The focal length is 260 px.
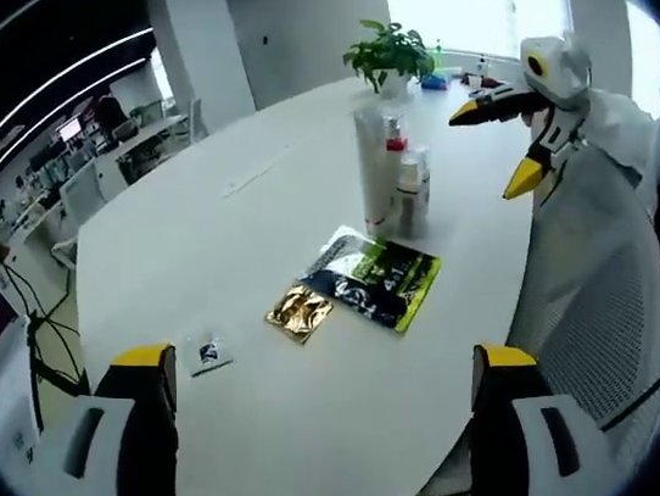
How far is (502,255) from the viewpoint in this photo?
30.7cm

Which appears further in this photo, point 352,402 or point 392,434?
point 352,402

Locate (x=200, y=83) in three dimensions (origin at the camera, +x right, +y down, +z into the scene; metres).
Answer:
(-1.383, -1.753, 2.107)

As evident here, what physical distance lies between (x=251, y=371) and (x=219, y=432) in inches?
3.28

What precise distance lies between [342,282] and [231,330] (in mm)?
153

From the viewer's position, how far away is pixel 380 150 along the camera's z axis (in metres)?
0.284

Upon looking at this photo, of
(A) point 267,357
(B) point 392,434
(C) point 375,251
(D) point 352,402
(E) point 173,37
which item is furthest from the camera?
(E) point 173,37

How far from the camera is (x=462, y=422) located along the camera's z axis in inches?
7.17

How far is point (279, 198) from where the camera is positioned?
49.2 cm

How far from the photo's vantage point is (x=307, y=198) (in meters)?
0.476

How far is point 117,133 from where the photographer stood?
2.127 metres

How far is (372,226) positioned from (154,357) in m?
0.311

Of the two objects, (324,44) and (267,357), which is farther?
(324,44)

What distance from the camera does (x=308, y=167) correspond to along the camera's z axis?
0.567 m

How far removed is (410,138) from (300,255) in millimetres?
456

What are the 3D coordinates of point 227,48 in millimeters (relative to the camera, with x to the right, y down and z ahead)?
(-1148, -2252, 2108)

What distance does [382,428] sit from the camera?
197mm

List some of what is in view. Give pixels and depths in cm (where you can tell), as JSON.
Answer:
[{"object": "mesh chair", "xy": [604, 330]}, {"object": "white table", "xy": [193, 257], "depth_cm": 40.8}]
